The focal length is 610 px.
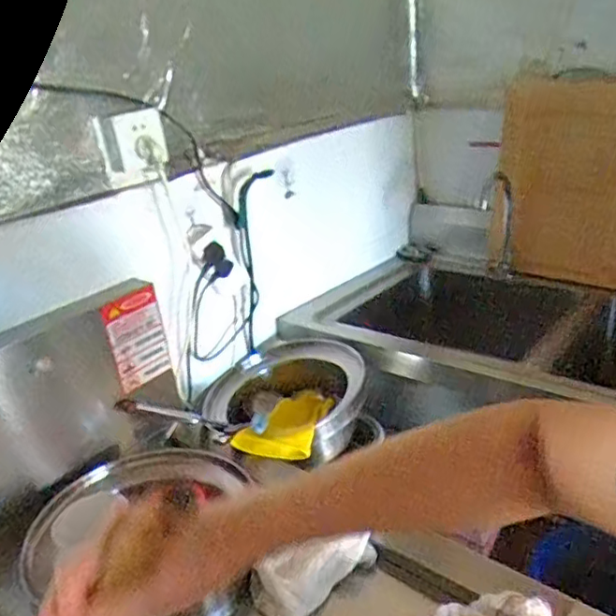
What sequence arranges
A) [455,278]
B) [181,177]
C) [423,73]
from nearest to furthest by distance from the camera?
[181,177] < [455,278] < [423,73]

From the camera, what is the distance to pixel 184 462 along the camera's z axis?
3.276 feet

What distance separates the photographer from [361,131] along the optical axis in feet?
5.67

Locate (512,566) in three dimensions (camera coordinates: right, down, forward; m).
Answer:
(0.251, 0.317, 0.745)

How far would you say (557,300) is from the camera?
174.4 cm

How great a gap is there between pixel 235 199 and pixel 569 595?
2.871 feet

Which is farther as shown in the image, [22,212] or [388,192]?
[388,192]

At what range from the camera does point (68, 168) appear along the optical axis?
934mm

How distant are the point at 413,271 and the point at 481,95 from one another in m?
0.68

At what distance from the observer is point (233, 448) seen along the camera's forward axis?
1.00 metres

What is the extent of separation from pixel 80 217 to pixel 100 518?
1.546 feet

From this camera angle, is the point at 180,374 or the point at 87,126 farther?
the point at 180,374

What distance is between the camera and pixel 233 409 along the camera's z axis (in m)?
1.22

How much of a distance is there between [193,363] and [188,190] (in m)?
0.34

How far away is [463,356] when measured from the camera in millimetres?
1182

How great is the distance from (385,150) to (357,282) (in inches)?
21.49

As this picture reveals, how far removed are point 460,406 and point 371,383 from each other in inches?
7.39

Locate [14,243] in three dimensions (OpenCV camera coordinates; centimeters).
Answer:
(-44.3, -9.7, 91.9)

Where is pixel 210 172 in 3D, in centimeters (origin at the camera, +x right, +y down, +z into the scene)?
(-19.4, -26.8, 120.4)

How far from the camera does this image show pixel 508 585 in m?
0.75

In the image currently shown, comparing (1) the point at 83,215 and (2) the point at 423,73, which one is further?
(2) the point at 423,73

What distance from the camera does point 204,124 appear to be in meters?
1.15

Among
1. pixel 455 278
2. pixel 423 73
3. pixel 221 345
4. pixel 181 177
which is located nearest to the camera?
pixel 181 177
